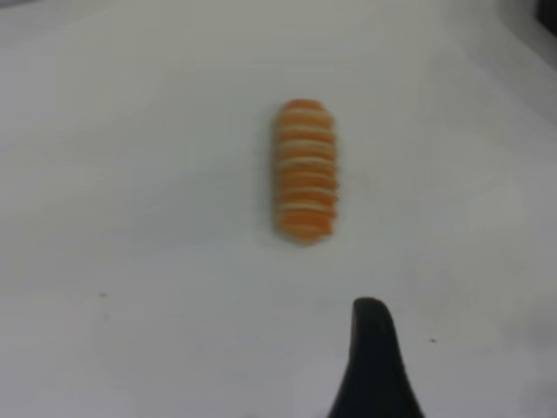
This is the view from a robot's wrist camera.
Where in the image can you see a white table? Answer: (130,261)
